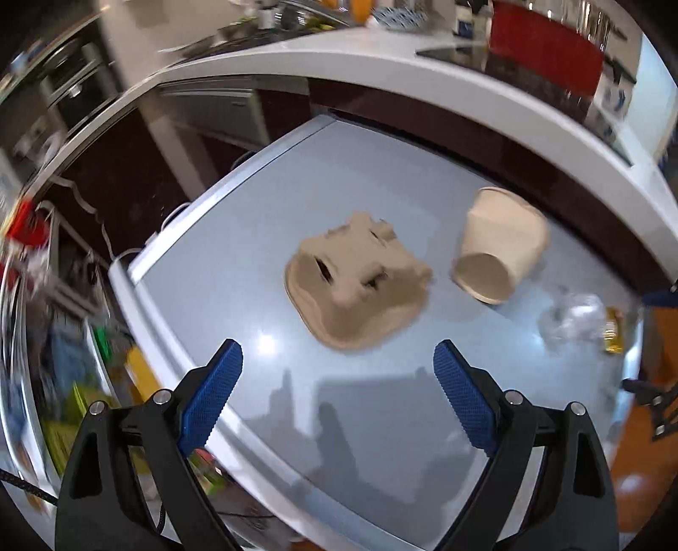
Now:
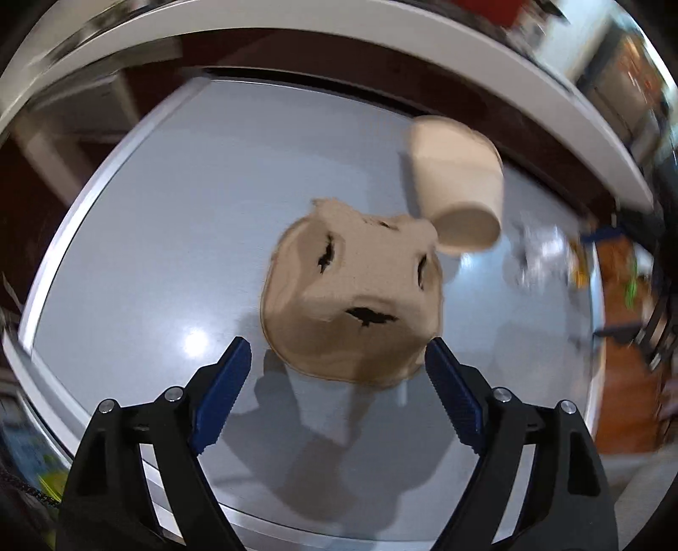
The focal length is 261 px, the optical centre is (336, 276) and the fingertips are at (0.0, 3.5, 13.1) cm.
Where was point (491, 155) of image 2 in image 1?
[535, 223]
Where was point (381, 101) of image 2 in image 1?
[472, 165]
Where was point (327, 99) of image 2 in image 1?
[425, 156]
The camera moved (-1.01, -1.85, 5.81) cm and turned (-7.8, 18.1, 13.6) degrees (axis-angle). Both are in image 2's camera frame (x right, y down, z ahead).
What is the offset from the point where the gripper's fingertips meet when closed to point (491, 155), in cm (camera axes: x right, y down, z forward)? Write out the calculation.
Match in image 1: (535, 223)
Lens distortion: too large to triangulate
Estimated depth ≈ 14.5 cm
Right of the camera ≈ 10.9 cm
Down from the camera ≈ -8.5 cm
From the fingertips = (right, down, depth) - fingertips = (10.9, -8.5, 14.5) - (0.0, 3.5, 13.1) = (10.9, -12.0, 1.4) cm
Between the fingers? no
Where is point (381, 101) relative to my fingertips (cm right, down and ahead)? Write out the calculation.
Match in image 1: (472, 165)
Lens distortion: too large to triangulate
Estimated depth ≈ 23.0 cm
Right of the camera ≈ 4.8 cm
Down from the camera ≈ -18.8 cm
From the fingertips = (right, down, depth) - fingertips = (4.8, -18.8, 23.0) - (0.0, 3.5, 13.1) = (4.8, -22.3, 9.9) cm
Between the fingers? no
